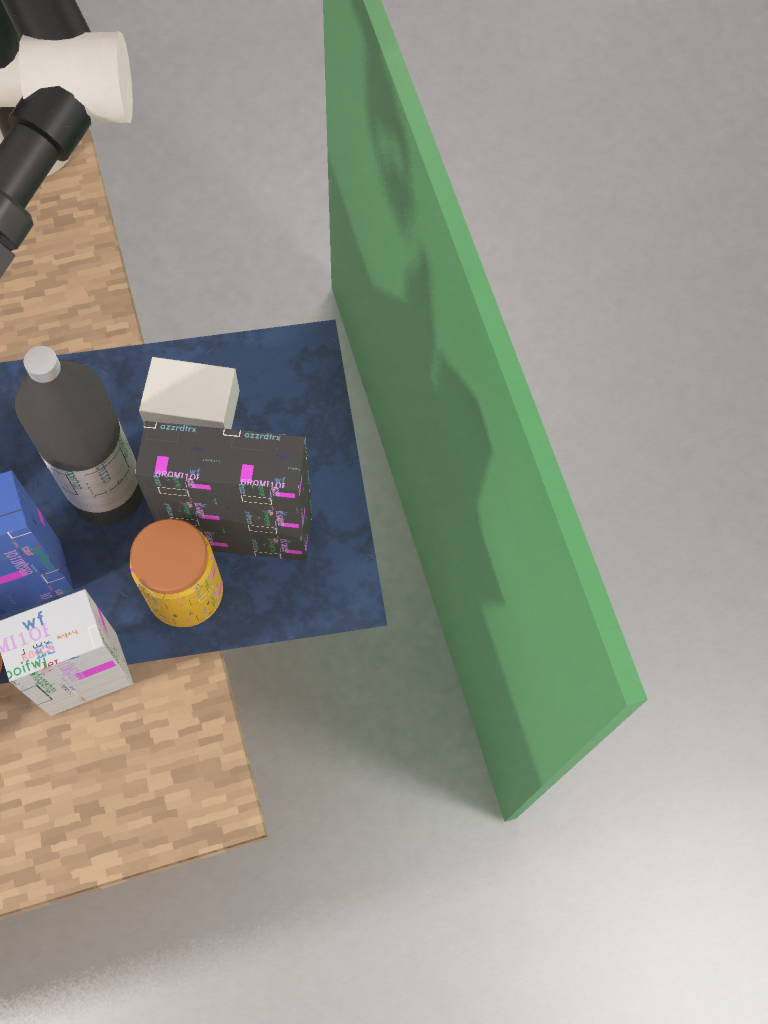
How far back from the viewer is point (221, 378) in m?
1.347

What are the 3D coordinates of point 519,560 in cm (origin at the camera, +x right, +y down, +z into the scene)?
(15.0, 5.4, 128.2)

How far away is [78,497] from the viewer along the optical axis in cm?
126.3

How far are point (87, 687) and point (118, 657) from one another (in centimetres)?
4.6

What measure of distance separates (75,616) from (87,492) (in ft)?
0.563

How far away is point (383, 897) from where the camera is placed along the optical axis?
5.916 feet

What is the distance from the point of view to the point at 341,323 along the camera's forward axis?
85.66 inches

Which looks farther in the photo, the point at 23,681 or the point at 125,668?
the point at 125,668

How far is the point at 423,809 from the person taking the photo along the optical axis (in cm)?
185.4

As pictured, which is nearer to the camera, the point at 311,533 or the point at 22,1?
the point at 22,1

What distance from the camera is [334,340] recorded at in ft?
4.706

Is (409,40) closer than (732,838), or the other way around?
(732,838)

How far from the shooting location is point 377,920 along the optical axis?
1791 millimetres

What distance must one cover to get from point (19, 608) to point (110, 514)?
0.476 feet

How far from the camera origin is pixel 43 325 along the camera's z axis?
143.4cm

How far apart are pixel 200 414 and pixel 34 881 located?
53.2 centimetres

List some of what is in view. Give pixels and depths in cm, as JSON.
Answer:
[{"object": "bottle", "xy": [78, 436], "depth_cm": 112.7}, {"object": "box", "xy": [63, 653], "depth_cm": 111.4}]

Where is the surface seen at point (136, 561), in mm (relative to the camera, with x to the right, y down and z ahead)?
(-253, 51, 1186)
